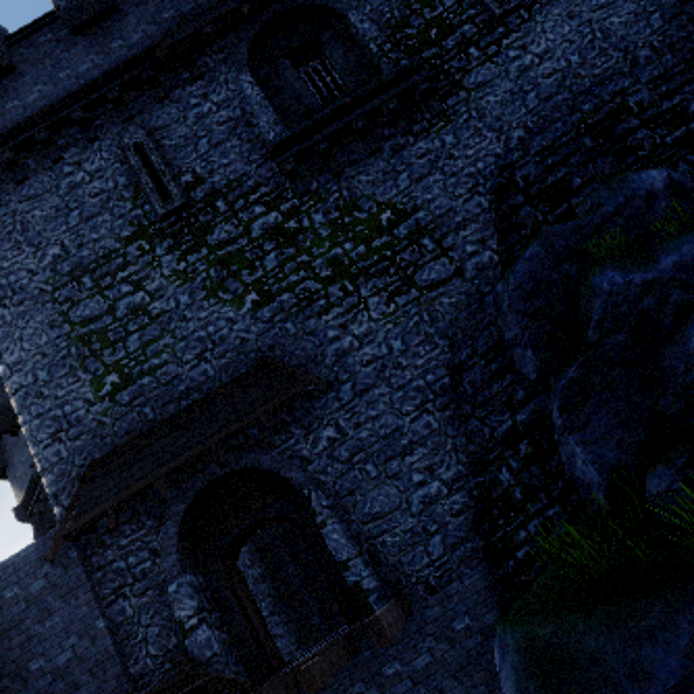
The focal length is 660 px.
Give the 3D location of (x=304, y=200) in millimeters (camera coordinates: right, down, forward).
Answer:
(-926, -3394, 15261)

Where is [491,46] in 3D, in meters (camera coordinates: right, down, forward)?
(3.47, -7.18, 15.32)

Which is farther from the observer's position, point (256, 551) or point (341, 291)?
point (256, 551)

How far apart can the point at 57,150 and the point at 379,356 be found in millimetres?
9755

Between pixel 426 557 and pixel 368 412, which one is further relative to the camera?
pixel 368 412

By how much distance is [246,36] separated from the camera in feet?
54.7

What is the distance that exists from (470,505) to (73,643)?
8.16 meters

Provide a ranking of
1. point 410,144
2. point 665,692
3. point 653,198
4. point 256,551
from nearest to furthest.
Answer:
1. point 665,692
2. point 653,198
3. point 410,144
4. point 256,551

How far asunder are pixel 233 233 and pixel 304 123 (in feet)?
9.80

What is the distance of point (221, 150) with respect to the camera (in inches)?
632

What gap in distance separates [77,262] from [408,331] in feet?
26.2

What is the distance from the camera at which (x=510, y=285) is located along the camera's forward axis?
37.6ft

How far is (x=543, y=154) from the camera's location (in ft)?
46.0

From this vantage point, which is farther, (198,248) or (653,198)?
(198,248)

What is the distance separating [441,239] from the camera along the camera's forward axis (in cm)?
1434

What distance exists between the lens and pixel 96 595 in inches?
548

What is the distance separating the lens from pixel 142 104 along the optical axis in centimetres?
1683

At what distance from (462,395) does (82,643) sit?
29.0 feet

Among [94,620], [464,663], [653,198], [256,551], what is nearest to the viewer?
[653,198]

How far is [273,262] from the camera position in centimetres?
1501

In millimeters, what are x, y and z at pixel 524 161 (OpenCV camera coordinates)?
(3952, -4124, 14235)

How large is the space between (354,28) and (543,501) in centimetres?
1204

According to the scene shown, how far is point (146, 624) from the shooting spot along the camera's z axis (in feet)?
44.5
